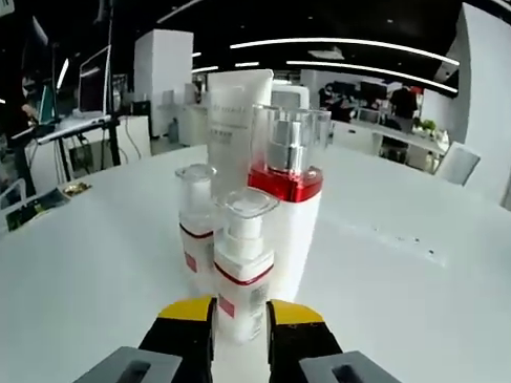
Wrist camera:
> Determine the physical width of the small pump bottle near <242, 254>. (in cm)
3.1
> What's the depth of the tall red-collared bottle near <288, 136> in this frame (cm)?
10.7
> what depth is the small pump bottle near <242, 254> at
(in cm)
10.7
